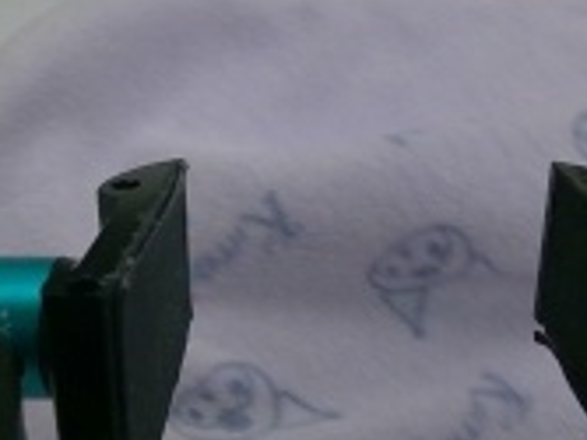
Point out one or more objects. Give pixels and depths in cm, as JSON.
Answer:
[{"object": "cloth", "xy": [391, 135], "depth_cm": 16.9}]

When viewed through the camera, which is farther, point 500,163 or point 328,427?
point 500,163

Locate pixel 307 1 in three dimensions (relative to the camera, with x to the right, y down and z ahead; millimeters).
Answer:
(4, -58, 199)

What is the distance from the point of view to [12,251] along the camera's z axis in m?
0.139

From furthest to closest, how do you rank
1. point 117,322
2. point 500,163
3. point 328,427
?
point 500,163 > point 328,427 > point 117,322

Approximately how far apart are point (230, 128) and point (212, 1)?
0.119 feet

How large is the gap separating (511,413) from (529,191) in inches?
1.81

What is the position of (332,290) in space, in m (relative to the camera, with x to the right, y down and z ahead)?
(0.008, 0.014, 0.155)

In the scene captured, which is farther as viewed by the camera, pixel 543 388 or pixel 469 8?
pixel 469 8

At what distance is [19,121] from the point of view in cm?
16.0

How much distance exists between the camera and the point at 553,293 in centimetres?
9.6

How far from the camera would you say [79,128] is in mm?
165

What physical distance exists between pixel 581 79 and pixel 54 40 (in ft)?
0.452

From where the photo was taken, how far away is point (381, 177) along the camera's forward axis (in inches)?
6.22

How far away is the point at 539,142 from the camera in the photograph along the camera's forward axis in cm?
16.4

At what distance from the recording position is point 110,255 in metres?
0.077

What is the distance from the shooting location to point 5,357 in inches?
2.72
